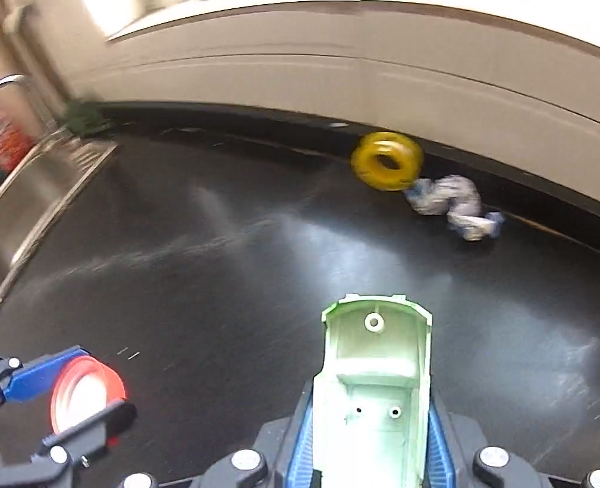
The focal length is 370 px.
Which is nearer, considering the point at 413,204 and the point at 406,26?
the point at 406,26

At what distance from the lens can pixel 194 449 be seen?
9.44 inches

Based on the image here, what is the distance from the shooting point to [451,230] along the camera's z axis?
0.295 metres

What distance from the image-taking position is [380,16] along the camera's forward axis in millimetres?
246

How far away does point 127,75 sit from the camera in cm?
51.4

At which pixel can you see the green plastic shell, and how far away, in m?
[374, 423], 0.103 m

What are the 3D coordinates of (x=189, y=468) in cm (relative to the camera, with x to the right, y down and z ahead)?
(-9.2, 16.3, 23.1)

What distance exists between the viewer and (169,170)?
0.461m

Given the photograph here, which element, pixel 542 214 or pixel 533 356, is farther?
pixel 542 214

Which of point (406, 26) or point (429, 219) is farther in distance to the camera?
point (429, 219)

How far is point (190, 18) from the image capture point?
35.2 centimetres

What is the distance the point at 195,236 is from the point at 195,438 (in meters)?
0.199

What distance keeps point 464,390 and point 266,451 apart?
0.185 metres

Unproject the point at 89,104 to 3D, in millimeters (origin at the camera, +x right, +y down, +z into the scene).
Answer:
(-456, -307, 645)

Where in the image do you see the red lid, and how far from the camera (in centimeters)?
(85, 396), 16.6 centimeters

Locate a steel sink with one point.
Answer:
[24,208]

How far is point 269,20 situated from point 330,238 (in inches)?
8.74

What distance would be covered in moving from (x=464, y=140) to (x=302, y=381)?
239 mm

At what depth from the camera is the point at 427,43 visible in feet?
0.788

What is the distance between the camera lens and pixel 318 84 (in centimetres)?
34.0
